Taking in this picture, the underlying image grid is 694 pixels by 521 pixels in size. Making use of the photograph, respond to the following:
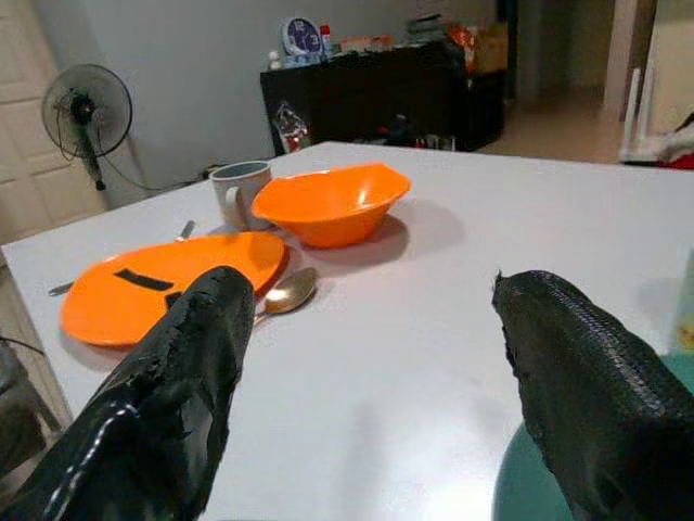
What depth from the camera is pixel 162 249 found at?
1.763 ft

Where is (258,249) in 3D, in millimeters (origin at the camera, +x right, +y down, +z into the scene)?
(-100, -9, 501)

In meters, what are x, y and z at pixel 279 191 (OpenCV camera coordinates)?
(-0.086, -0.082, 0.558)

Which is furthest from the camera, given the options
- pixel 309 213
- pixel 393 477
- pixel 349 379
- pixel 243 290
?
pixel 309 213

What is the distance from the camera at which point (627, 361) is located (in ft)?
0.210

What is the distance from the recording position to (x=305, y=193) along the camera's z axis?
570mm

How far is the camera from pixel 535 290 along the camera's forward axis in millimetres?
83

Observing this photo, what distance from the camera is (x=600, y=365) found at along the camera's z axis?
65mm

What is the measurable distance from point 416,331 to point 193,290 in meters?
0.275

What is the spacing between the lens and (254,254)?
49.4cm

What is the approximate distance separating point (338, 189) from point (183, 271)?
0.216 m

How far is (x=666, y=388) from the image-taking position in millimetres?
63

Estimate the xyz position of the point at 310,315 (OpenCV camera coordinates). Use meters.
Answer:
(-0.032, 0.051, 0.384)

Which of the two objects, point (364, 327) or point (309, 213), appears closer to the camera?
point (364, 327)

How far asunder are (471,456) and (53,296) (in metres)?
0.470

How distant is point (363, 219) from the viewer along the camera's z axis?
1.497ft

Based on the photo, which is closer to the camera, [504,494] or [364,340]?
[504,494]

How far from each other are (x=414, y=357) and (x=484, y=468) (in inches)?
3.81

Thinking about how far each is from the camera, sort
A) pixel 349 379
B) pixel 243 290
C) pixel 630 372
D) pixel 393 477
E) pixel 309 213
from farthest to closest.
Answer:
pixel 309 213, pixel 349 379, pixel 393 477, pixel 243 290, pixel 630 372

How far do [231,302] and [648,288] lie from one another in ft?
1.206

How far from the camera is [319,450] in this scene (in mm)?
254

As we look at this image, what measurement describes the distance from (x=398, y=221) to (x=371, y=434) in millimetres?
319

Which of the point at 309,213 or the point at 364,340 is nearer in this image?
the point at 364,340
